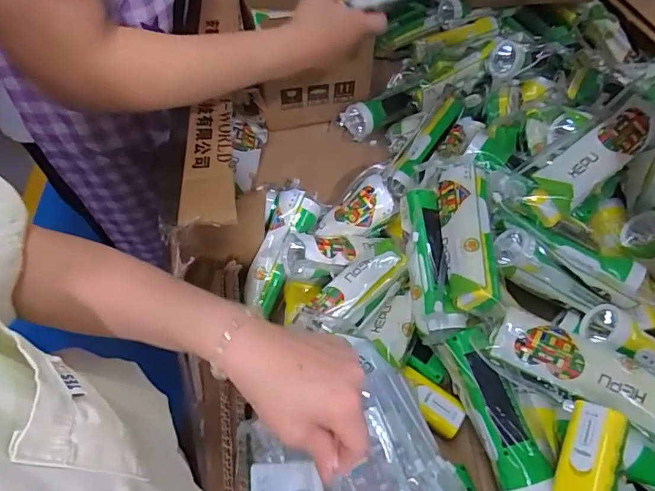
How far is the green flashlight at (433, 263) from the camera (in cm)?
51.9
